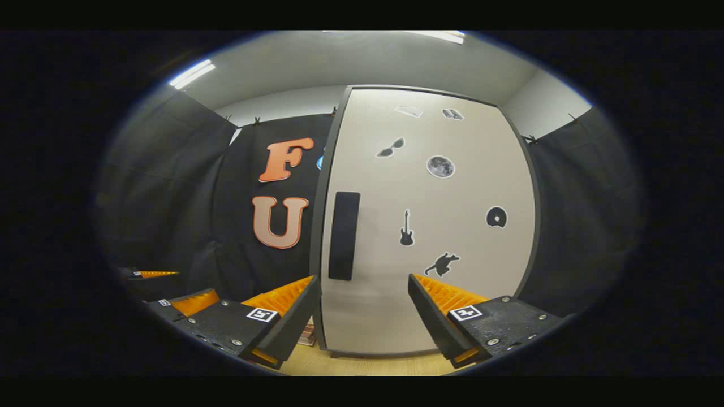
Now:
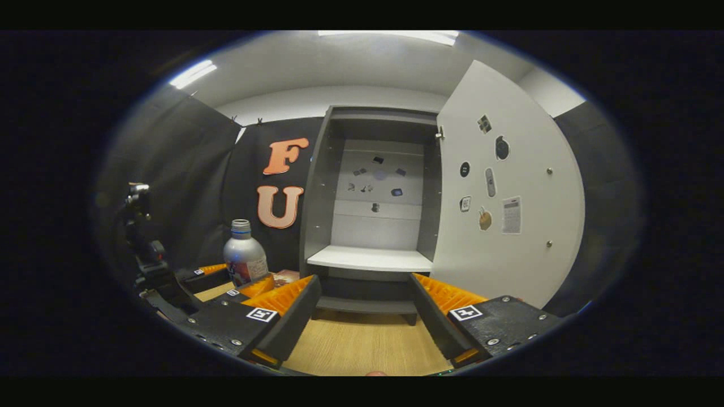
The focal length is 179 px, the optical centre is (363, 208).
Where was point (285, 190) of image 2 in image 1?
[285, 201]
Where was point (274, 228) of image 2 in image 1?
[273, 248]
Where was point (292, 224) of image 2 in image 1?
[295, 244]
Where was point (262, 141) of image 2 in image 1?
[260, 143]
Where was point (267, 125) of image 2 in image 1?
[265, 125]
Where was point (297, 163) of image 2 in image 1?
[299, 168]
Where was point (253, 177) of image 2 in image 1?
[248, 185]
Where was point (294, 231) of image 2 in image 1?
[299, 253]
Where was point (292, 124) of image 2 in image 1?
[295, 123]
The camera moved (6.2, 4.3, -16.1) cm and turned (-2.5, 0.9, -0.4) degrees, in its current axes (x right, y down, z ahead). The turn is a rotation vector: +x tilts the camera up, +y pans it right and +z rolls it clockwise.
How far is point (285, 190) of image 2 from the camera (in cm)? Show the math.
In image 1: (285, 201)
Lens distortion: small
Without the rotation = (285, 201) rotated by (2.5, -0.9, 0.4) degrees = (281, 193)
Parallax in x = 281 - 285 = -4 px, too small to triangulate
Estimated depth ≈ 99.2 cm
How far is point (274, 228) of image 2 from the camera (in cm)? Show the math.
In image 1: (273, 248)
Lens distortion: too large to triangulate
Estimated depth ≈ 98.1 cm
